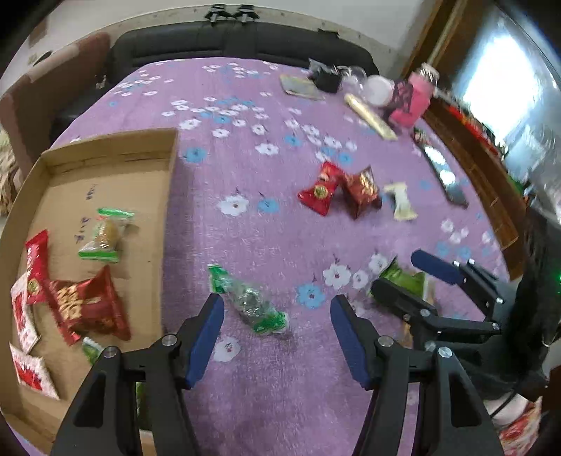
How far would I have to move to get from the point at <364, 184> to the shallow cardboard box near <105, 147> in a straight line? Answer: 28.1 cm
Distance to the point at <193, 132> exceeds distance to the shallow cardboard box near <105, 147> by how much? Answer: 7.0 cm
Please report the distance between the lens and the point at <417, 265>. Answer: 17.4 cm
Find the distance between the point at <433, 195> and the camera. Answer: 28.7 cm
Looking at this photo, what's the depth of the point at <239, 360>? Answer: 12.9 cm
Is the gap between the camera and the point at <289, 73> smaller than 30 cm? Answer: no
